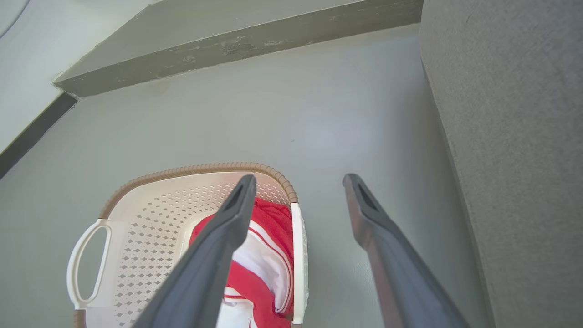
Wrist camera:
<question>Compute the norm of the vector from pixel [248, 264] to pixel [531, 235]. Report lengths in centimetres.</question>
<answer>27.2 cm</answer>
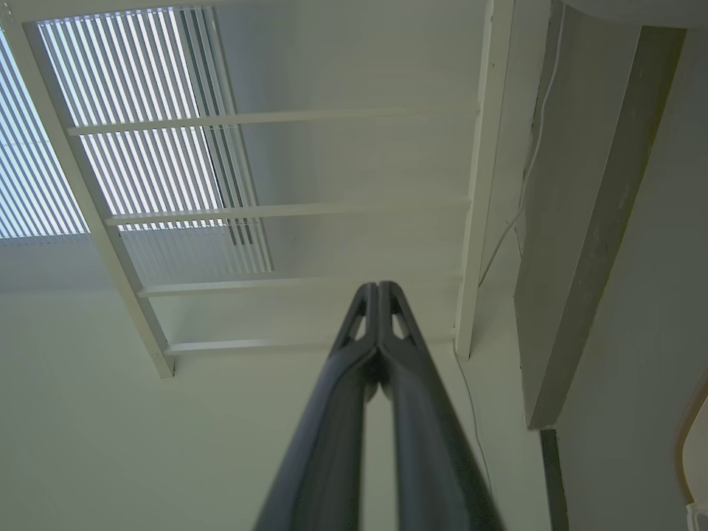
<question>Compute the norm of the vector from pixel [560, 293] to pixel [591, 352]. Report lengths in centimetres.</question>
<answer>15.3 cm</answer>
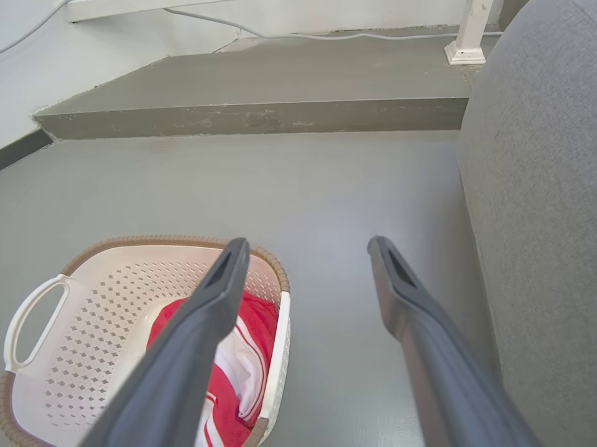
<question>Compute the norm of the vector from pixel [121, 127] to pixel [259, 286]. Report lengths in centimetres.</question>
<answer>58.5 cm</answer>
